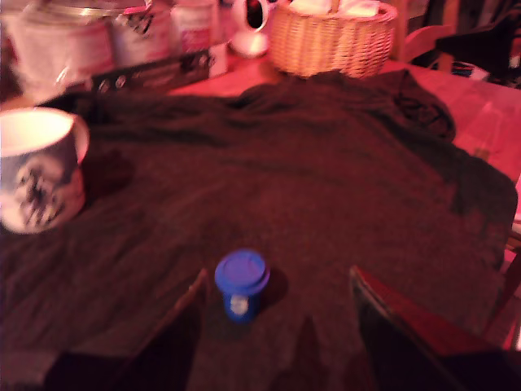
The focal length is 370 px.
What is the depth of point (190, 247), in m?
0.314
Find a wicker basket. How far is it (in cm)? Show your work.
Location: (310, 45)
Edges: (270, 38), (392, 38)
Apparent size = 392 - 270 = 122 px
Actual size ≈ 21.5 cm
Distance = focal length * actual size / apparent size = 370 * 21.5 / 122 = 65.2 cm
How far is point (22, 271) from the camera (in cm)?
28.2
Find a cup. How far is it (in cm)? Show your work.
Location: (26, 136)
Edges: (44, 108), (44, 230)
Apparent size = 230 - 108 = 122 px
Actual size ≈ 11.1 cm
Distance = focal length * actual size / apparent size = 370 * 11.1 / 122 = 33.7 cm
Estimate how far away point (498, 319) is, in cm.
27.3
